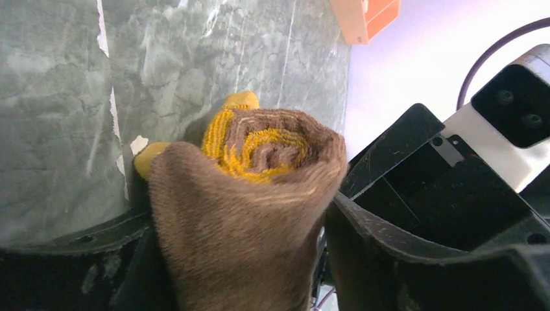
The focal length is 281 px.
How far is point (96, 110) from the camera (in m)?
0.091
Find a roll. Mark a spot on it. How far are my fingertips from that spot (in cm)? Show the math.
Where the fingertips would meet: at (262, 190), depth ≈ 14.9 cm
Roll: at (253, 195), depth ≈ 8.4 cm
Forward = object depth - fingertip depth = 8.4 - 14.9 = -6.5 cm
Right of the fingertips ≈ 0.0 cm
Down from the fingertips ≈ -0.6 cm
Straight-line distance = √(forward² + right² + down²) = √((-6.5)² + 0.0² + (-0.6)²) = 6.5 cm
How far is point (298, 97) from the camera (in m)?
0.295
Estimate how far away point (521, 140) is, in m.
0.156
